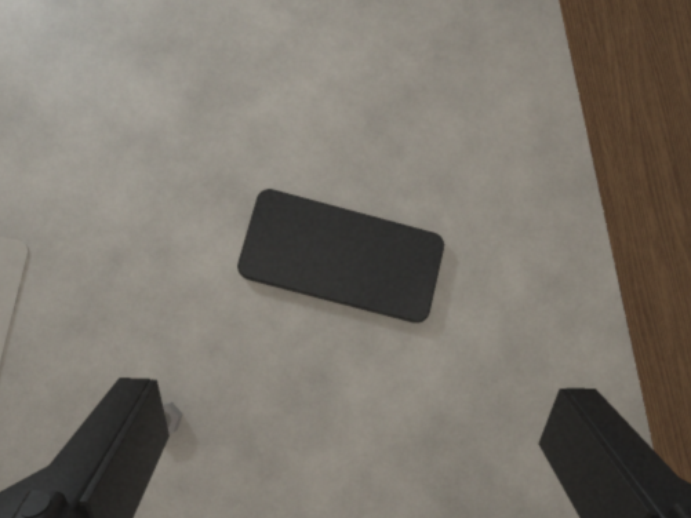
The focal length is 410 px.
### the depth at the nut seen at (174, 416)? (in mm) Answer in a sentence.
The camera is separated from the nut seen at (174, 416) by 263 mm.

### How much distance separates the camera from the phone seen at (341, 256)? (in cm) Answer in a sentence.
The phone seen at (341, 256) appears at a camera distance of 29.7 cm.

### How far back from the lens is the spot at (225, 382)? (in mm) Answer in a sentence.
Along the camera's viewing axis, the spot at (225, 382) is 280 mm out.

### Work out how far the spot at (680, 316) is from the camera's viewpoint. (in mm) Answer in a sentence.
Measured from the camera, the spot at (680, 316) is 1006 mm away.

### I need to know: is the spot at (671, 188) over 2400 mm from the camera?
No

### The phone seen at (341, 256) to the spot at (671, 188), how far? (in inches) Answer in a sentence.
The 3D distance between the phone seen at (341, 256) and the spot at (671, 188) comes to 44.8 in.

